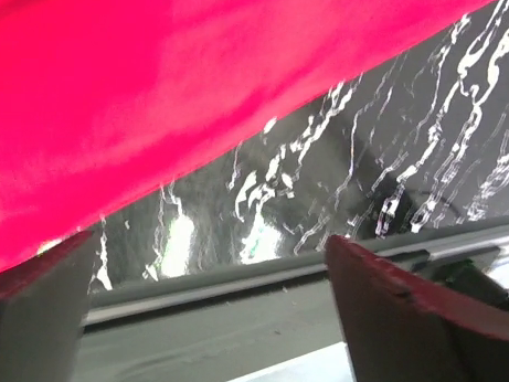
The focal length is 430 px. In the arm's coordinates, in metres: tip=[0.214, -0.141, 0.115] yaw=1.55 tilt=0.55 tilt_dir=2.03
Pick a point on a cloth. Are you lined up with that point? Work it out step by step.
Cloth: pixel (59, 65)
Where the gripper would land: (120, 122)
Offset right in the picture ≈ -0.024 m
Offset up in the picture ≈ 0.034 m
Picture right, in the arm's axes = (cos(yaw), sin(yaw)) = (cos(1.55), sin(1.55)) = (0.021, 1.000)
Picture up, in the arm's axes = (-sin(yaw), cos(yaw)) = (-1.000, 0.021)
Move = offset right × picture right + offset up × picture up = -0.024 × (0.021, 1.000) + 0.034 × (-1.000, 0.021) = (-0.035, -0.023) m
Target = tip + move = (0.214, -0.141) + (-0.035, -0.023) = (0.179, -0.164) m
Length of the move = √((-0.035)² + (-0.023)²) = 0.042 m
Lined up (within 0.02 m)? 0.042 ≥ 0.02, so no
